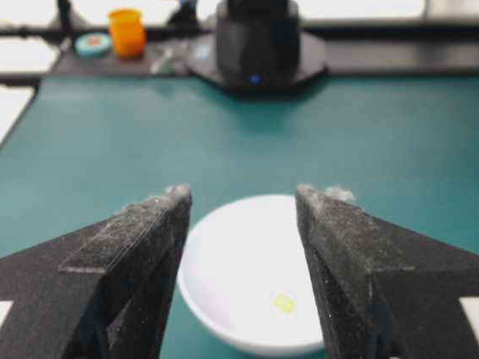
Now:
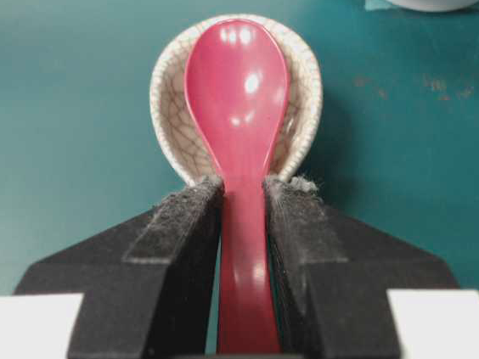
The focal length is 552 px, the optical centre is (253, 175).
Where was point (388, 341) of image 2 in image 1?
on the gripper
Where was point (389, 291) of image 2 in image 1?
on the gripper
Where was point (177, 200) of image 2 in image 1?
moved
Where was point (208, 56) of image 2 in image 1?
out of view
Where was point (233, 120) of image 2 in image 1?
out of view
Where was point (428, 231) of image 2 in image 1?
out of view
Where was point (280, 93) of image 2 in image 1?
out of view
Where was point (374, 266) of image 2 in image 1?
on the gripper
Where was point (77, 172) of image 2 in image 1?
out of view
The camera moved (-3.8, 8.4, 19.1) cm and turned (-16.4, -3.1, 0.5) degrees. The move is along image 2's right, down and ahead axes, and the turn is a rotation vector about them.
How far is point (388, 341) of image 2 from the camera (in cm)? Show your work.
Match in image 1: it moves with the camera, so can't triangulate
Estimated depth ≈ 7.6 cm
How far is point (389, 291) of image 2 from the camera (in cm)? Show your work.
Match in image 1: it moves with the camera, so can't triangulate
Estimated depth ≈ 7.9 cm
